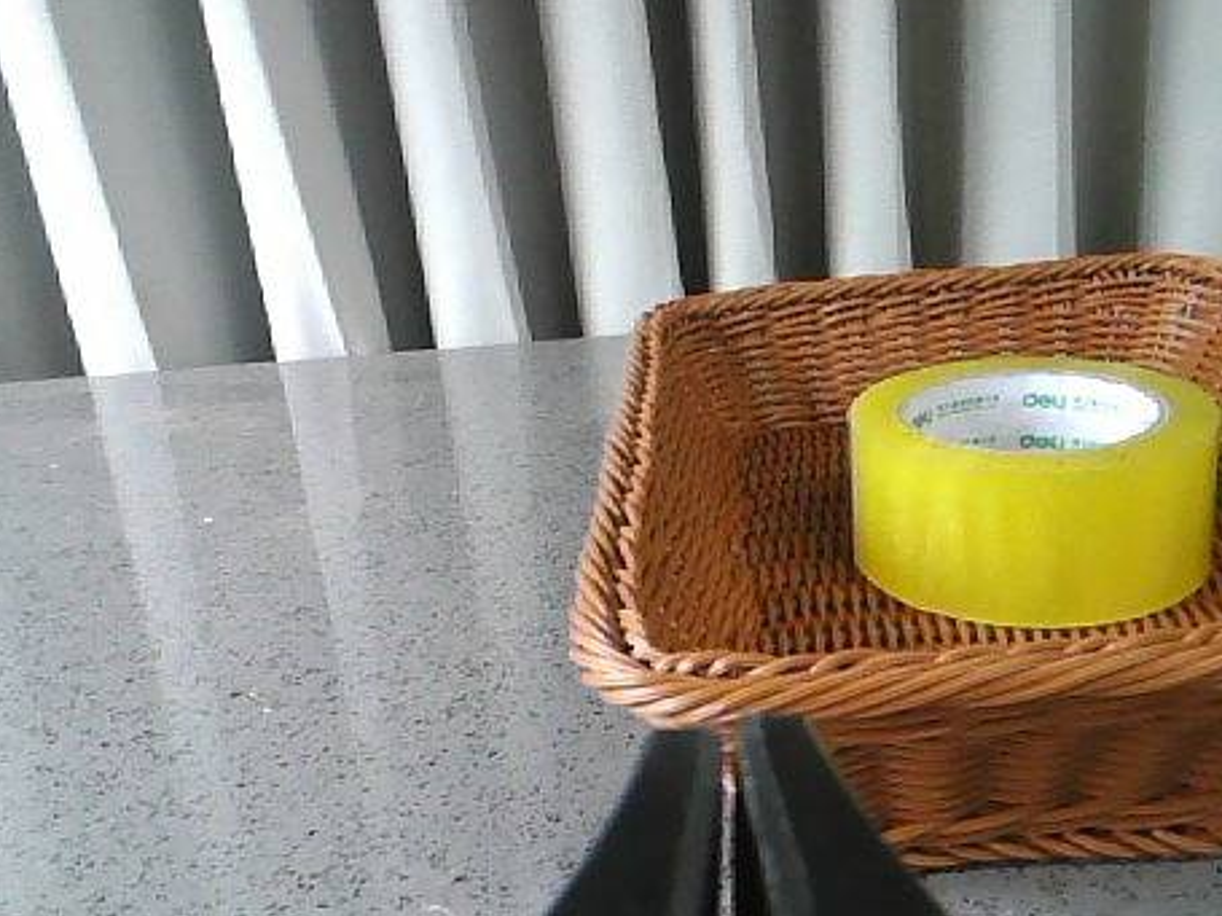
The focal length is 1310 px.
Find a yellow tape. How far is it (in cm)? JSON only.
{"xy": [1035, 492], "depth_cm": 36.1}
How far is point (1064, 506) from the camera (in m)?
0.362
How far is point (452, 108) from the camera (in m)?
0.726
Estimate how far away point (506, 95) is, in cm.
74.7
